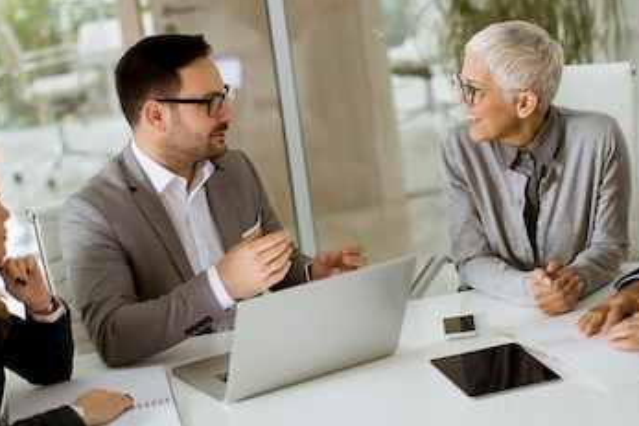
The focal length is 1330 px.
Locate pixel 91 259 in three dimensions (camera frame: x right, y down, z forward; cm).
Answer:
(-48, 10, 279)

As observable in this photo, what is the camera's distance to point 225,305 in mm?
2616

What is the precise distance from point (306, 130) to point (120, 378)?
242 centimetres

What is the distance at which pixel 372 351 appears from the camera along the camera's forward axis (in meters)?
2.43

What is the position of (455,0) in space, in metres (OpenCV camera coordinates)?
(0.50, -0.78, 4.83)

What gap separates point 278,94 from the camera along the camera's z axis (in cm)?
480

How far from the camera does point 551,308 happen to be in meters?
2.62

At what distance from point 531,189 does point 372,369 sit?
0.83 metres

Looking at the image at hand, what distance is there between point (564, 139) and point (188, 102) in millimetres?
871

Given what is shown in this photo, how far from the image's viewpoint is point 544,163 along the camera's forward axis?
10.0 ft

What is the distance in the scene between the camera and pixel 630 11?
4966 millimetres

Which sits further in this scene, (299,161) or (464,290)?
(299,161)

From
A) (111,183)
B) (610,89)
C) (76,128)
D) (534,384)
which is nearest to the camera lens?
(534,384)

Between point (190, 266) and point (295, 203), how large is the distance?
1.97 metres

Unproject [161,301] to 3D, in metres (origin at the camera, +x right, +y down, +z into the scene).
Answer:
(-0.31, 0.17, 2.63)

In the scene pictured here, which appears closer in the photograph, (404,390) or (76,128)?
(404,390)

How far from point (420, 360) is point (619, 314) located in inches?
15.3

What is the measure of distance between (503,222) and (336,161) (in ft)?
6.05

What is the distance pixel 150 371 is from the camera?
254cm

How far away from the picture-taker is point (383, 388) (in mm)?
2319

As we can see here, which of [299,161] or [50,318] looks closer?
[50,318]

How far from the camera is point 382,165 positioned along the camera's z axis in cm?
495

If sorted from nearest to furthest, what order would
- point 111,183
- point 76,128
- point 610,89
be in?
point 111,183 → point 610,89 → point 76,128
